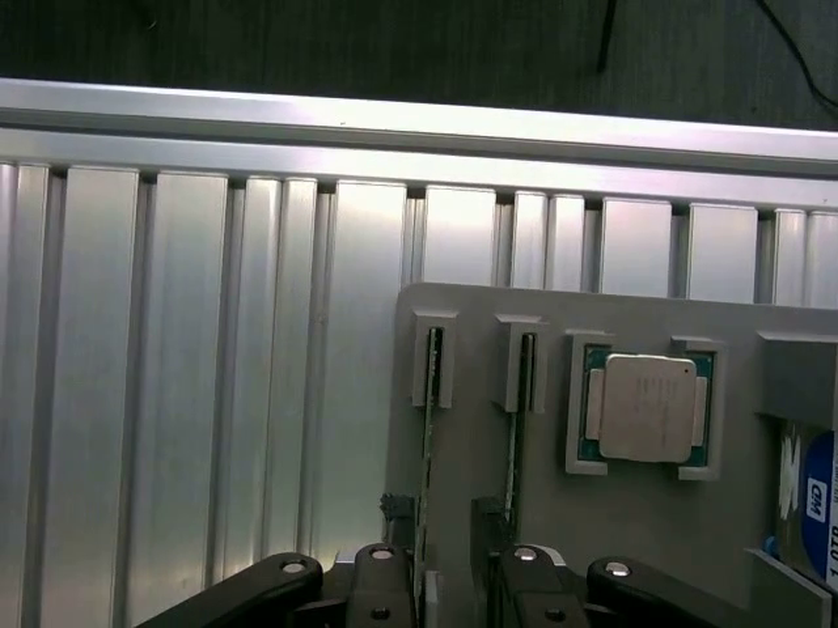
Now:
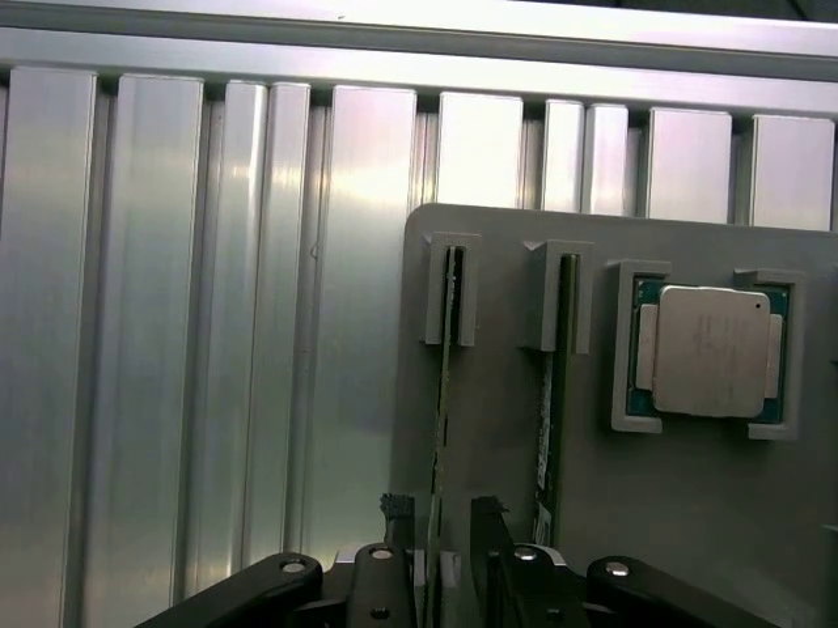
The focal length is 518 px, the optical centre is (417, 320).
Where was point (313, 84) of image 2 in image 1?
[319, 178]
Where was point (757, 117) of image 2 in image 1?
[693, 205]
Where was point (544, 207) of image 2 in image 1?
[513, 282]
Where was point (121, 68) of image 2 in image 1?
[158, 167]
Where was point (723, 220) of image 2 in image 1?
[663, 292]
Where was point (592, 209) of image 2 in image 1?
[554, 282]
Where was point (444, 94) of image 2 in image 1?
[429, 187]
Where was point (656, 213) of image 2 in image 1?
[607, 287]
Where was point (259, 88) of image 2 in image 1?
[274, 182]
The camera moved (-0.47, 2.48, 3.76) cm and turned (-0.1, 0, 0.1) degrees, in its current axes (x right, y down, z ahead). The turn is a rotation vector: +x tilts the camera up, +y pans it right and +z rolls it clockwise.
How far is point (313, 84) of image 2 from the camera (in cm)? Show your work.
In image 1: (319, 178)
Lens distortion: small
Corrected for the turn = (319, 178) rotated by (0.1, 0, -0.1) degrees = (319, 177)
Disparity in y = 177 − 84 = 93 px
Pixels from centre = 177 − 320 = -143 px
Depth = (focal length × move down − pixels from centre × move ahead) / disparity = (518 × 2.48 − (-143) × 3.76) / 93 = (1284.64 − (-537.68)) / 93 = 1822.32 / 93 = 19.6 cm
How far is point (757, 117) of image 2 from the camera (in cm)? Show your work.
In image 1: (693, 205)
Lens distortion: small
Corrected for the turn = (693, 205) rotated by (0.1, 0, -0.1) degrees = (693, 204)
Disparity in y = 204 − 117 = 87 px
Pixels from centre = 204 − 320 = -116 px
Depth = (focal length × move down − pixels from centre × move ahead) / disparity = (518 × 2.48 − (-116) × 3.76) / 87 = (1284.64 − (-436.16)) / 87 = 1720.8 / 87 = 19.8 cm
